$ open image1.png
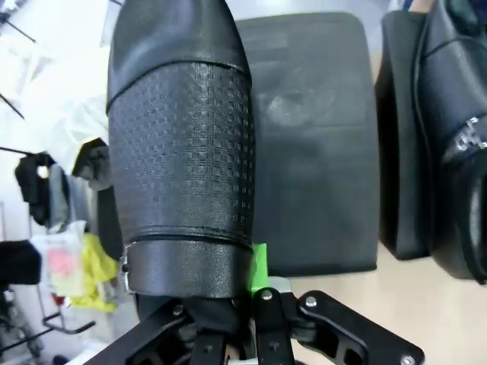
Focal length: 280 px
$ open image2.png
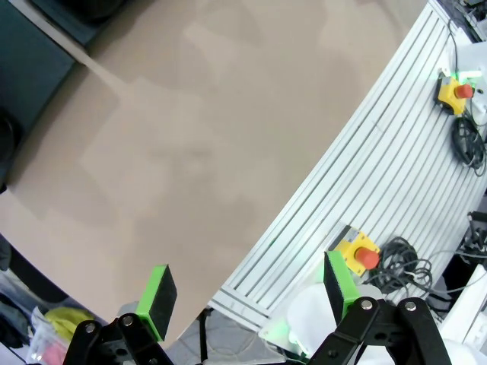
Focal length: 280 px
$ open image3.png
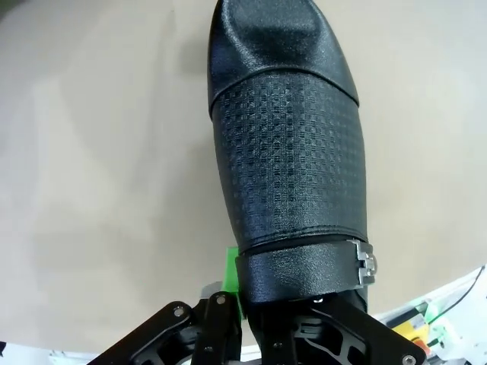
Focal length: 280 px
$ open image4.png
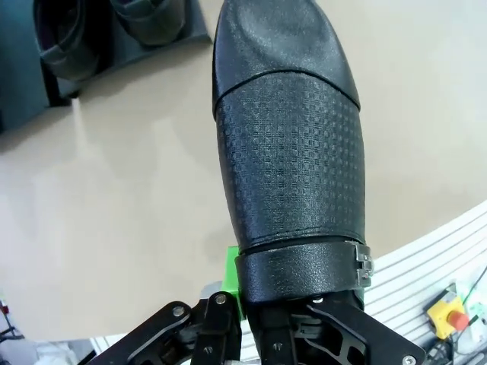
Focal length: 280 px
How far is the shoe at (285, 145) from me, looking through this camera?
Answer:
It's about 4.4 in away.
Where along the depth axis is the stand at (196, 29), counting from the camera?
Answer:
It's 11.6 in away.
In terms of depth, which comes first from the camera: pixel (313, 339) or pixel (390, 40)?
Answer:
Pixel (313, 339) is nearer.
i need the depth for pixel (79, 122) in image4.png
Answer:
Roughly 13.9 in from the viewpoint.
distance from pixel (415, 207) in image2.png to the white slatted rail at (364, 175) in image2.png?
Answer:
About 7.5 in apart.
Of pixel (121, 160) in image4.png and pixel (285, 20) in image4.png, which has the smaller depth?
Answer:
It's pixel (285, 20) in image4.png.
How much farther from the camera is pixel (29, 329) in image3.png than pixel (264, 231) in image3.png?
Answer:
4.5 in behind.
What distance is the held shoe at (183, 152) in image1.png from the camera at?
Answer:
4.0 in or so.
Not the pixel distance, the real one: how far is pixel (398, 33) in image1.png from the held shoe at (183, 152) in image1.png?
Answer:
approx 9.4 in
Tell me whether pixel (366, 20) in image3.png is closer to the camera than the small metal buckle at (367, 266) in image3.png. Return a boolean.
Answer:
false
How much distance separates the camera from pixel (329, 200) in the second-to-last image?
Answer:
4.4 in.
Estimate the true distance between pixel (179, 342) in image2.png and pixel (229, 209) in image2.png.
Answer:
Close to 50.5 in.
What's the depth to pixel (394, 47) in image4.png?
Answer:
13.9 in.
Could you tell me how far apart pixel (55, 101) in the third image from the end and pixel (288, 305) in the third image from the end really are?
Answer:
Roughly 22.8 in in a straight line.
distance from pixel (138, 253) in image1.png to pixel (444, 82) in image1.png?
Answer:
They're about 9.7 in apart.
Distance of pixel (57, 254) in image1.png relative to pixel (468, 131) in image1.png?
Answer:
That's roughly 65.1 in.
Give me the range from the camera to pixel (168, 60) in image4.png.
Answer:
It's roughly 13.9 in from the lens.
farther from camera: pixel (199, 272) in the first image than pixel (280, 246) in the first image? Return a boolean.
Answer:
false
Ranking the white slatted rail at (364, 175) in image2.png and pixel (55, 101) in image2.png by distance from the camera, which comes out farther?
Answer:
The more distant is the white slatted rail at (364, 175) in image2.png.
